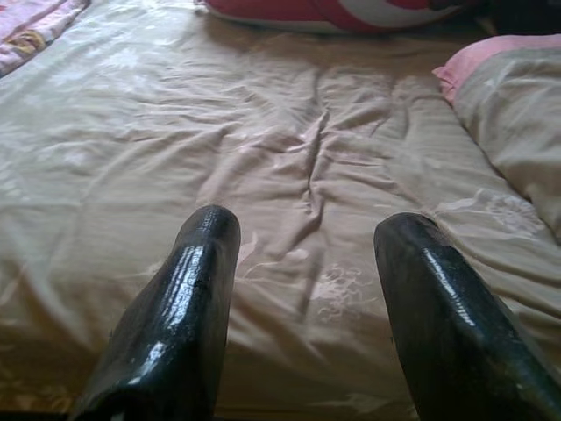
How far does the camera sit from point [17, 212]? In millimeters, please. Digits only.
412
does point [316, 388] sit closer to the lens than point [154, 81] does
yes
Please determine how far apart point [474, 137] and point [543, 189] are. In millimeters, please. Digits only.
154
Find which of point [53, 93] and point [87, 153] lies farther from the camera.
point [53, 93]
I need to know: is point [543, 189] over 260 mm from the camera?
yes
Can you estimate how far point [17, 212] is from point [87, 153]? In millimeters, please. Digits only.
120
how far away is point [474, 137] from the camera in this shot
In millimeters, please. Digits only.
518
